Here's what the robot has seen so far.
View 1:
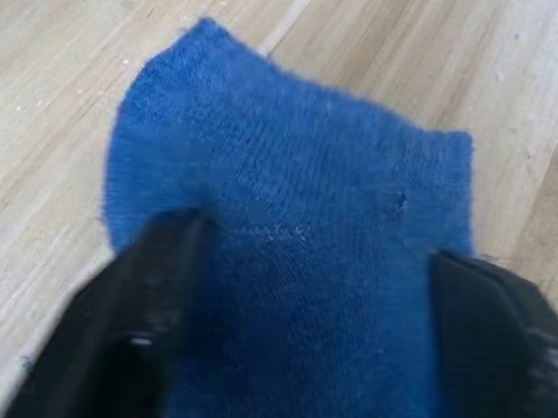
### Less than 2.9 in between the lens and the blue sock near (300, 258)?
No.

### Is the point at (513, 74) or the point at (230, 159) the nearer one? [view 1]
The point at (230, 159) sits closer.

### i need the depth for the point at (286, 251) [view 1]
Looks like 3.8 in.

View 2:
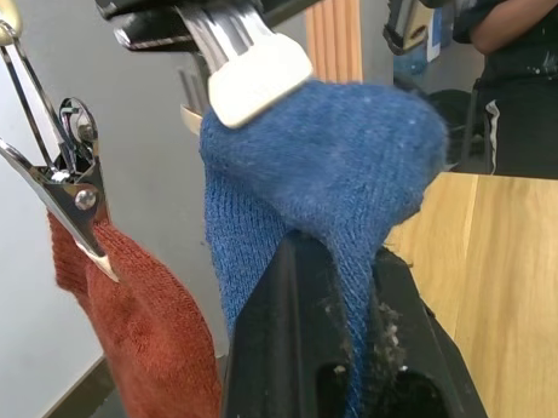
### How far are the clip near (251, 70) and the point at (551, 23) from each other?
approx 40.4 in

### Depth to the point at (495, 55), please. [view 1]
5.4 in.

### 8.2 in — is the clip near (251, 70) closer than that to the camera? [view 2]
Yes.

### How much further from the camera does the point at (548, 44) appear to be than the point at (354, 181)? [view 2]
Roughly 33.2 in.

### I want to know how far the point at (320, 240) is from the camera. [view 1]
It's 3.8 in away.

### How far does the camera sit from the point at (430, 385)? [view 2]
Roughly 2.4 in from the viewpoint.

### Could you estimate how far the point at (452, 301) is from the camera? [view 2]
Approximately 14.4 in.

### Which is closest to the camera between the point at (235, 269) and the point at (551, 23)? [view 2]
Looks like the point at (235, 269).

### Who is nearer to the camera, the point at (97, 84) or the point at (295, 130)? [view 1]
Should be the point at (295, 130).

